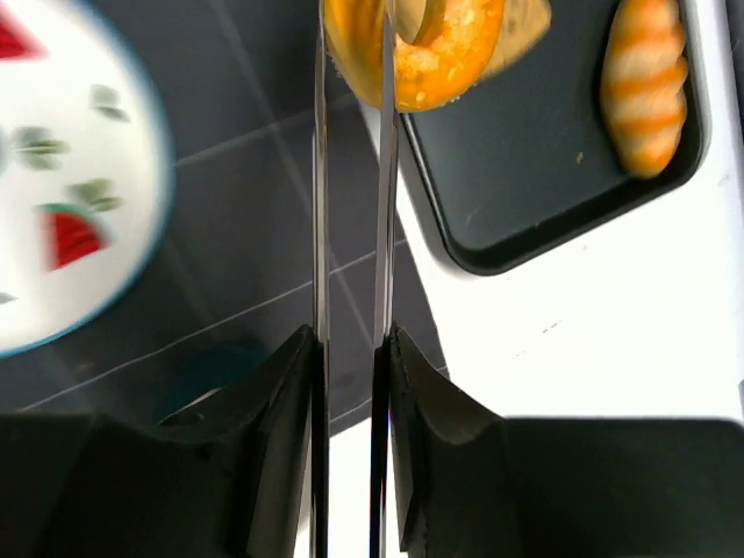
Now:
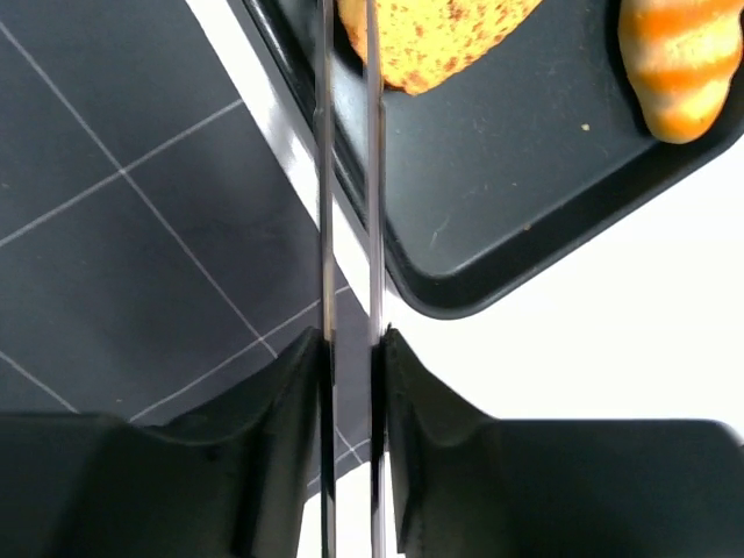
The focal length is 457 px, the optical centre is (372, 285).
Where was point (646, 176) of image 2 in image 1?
[625, 197]
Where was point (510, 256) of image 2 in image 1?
[524, 241]
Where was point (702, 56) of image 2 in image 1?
[658, 111]
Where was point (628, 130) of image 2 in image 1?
[610, 166]
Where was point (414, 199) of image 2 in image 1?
[457, 186]
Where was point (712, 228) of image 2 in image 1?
[680, 258]
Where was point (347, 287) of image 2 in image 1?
[403, 242]
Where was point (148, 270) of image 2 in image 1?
[271, 198]
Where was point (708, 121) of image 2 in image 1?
[665, 161]
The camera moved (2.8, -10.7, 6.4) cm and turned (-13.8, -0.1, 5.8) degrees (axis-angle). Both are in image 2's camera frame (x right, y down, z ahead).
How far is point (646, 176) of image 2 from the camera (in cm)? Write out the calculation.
In image 1: (625, 197)
Lens distortion: small
Corrected for the turn = (625, 197) rotated by (13.8, 0.1, -5.8) degrees = (632, 46)
Parallax in y = 46 - 176 = -130 px
Pixels from centre = 46 - 285 = -239 px
Depth = (focal length * move down - pixels from centre * move ahead) / parallax = (457 * (-10.7) - (-239) * 6.4) / (-130) = (-4889.9 - (-1529.6)) / (-130) = -3360.3 / (-130) = 25.8 cm
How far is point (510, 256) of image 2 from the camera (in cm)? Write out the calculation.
In image 1: (524, 241)
Lens distortion: small
Corrected for the turn = (524, 241) rotated by (13.8, 0.1, -5.8) degrees = (523, 109)
Parallax in y = 109 - 256 = -147 px
Pixels from centre = 109 - 285 = -176 px
Depth = (focal length * move down - pixels from centre * move ahead) / parallax = (457 * (-10.7) - (-176) * 6.4) / (-147) = (-4889.9 - (-1126.4)) / (-147) = -3763.5 / (-147) = 25.6 cm
